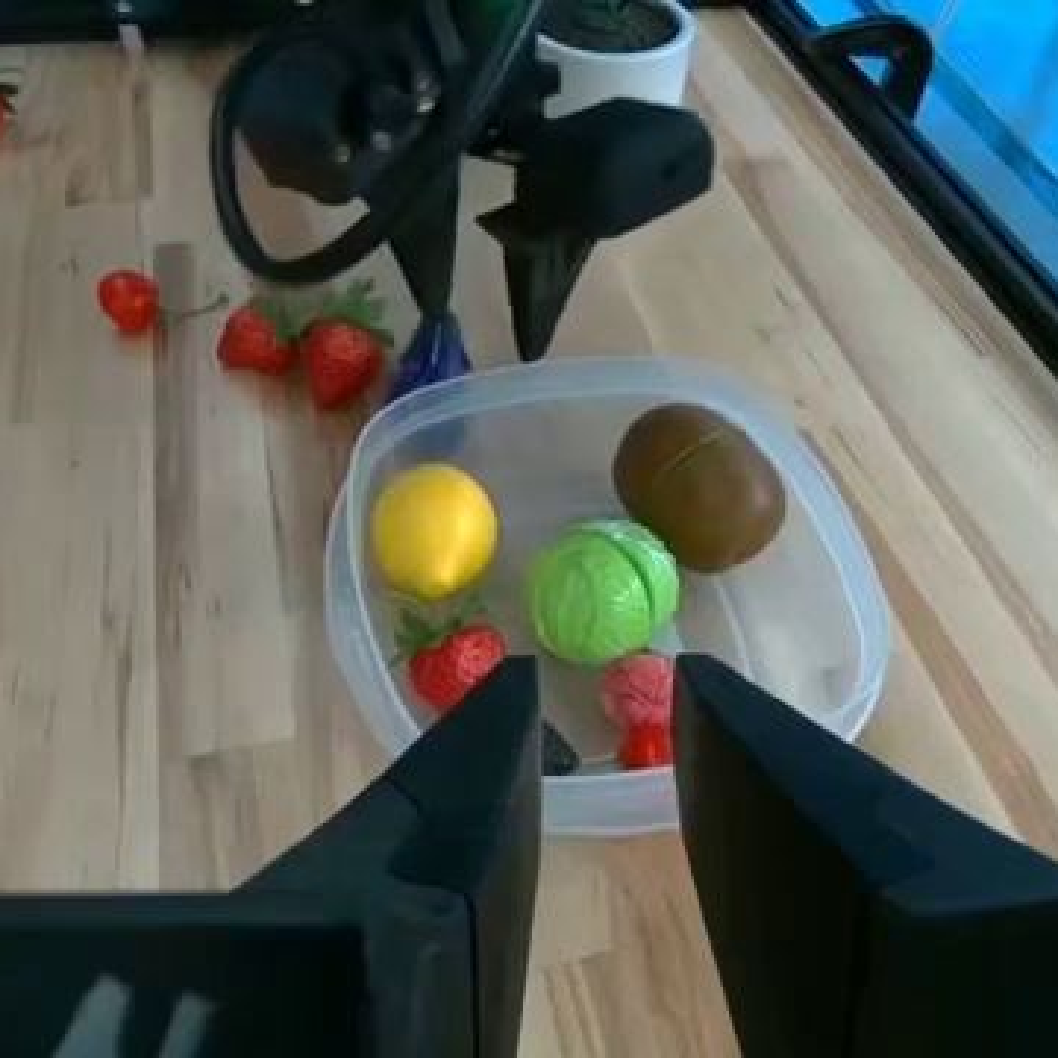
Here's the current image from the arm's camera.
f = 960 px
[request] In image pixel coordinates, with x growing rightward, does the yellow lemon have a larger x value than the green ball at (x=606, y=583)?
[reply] no
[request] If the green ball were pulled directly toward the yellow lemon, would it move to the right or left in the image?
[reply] left
